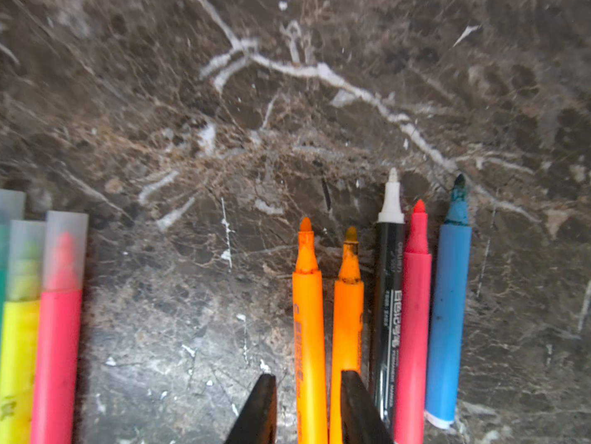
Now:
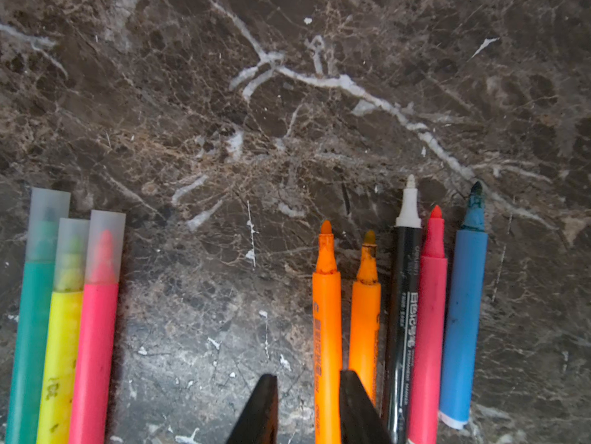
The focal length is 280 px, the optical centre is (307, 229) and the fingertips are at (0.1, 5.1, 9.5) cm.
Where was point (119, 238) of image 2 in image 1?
[81, 240]
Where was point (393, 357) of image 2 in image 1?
[377, 358]
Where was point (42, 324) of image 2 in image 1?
out of view
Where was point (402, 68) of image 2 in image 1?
[382, 57]
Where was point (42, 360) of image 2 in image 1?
out of view
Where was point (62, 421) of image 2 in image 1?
[20, 442]
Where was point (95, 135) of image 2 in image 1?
[51, 129]
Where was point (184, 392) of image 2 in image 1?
[158, 403]
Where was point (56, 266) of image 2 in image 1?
[9, 273]
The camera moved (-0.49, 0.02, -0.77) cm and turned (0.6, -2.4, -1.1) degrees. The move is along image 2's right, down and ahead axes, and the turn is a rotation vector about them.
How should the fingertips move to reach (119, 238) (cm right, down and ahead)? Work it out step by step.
Match in image 1: (81, 240)
Lens distortion: small
Without the rotation = (81, 240) rotated by (-0.6, 2.4, 1.1) degrees = (99, 238)
Shift in x = 99 - 119 = -20 px
Pixels from centre = 99 - 307 = -208 px
Depth = (focal length × move right - pixels from centre × move ahead) / shift = (280 × (-0.49) - (-208) × (-0.77)) / (-20) = (-137.2 - 160.16) / (-20) = -297.36 / (-20) = 14.9 cm
Right of the camera = (x - centre x) × depth / focal length = (119 - 307) × 14.9 / 280 = -10.0 cm
Down from the camera = (y - centre y) × depth / focal length = (238 - 229) × 14.9 / 280 = 0.5 cm
From the fingertips = (right, down, depth) - fingertips = (-10.0, 0.5, 14.9) - (0.1, 5.1, 9.5) = (-10.1, -4.6, 5.4) cm
Between the fingers? no
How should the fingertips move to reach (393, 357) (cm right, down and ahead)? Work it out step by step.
Match in image 1: (377, 358)
Lens distortion: small
Without the rotation = (377, 358) rotated by (-0.6, 2.4, 1.1) degrees = (387, 365)
Shift in y = 365 - 357 = 8 px, too small to triangulate
Depth ≈ 14.6 cm
Right of the camera ≈ 4.5 cm
Down from the camera ≈ 6.2 cm
From the fingertips = (right, down, depth) - fingertips = (4.5, 6.2, 14.6) - (0.1, 5.1, 9.5) = (4.4, 1.1, 5.1) cm
Between the fingers? no
